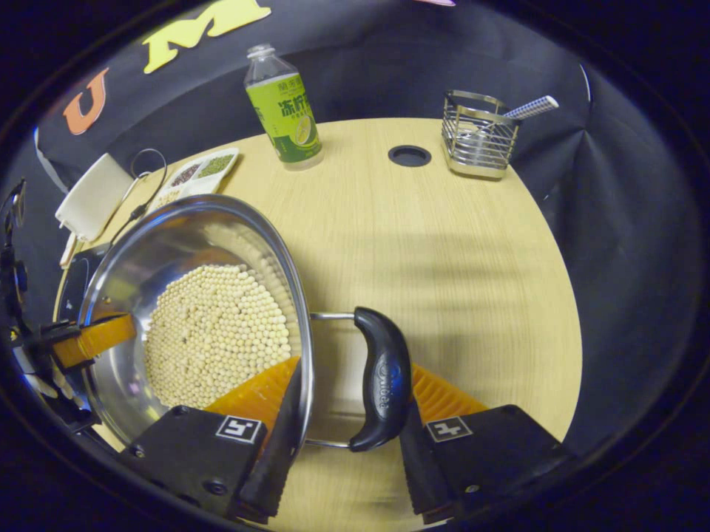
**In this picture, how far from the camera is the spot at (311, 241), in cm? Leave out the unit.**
22.8

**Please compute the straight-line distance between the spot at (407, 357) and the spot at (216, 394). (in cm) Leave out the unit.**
16.7

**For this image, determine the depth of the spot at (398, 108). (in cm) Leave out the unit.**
44.4

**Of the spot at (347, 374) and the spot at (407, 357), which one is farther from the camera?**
spot at (347, 374)

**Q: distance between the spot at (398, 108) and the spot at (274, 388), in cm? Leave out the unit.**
62.0

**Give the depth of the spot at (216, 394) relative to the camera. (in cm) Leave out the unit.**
14.8

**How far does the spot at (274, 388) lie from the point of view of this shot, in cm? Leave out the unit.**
9.7

